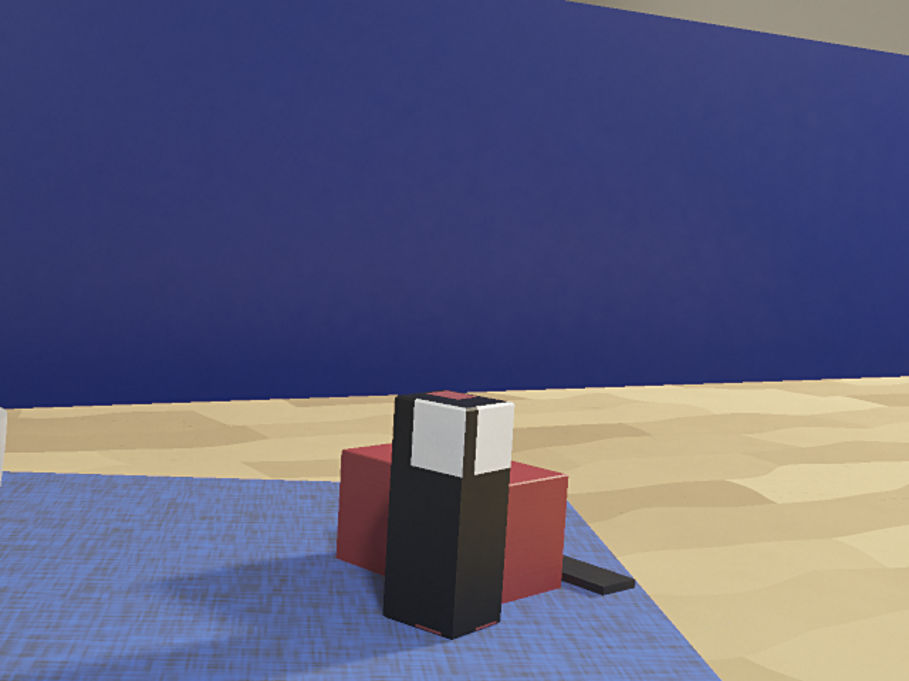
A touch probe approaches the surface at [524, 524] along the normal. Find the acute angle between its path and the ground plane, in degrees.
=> about 0 deg
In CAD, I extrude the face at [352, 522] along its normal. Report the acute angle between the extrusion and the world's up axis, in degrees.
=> about 90 deg
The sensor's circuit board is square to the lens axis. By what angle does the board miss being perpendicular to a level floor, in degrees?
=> about 6 deg
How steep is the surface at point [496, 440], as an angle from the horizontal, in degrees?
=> about 90 deg
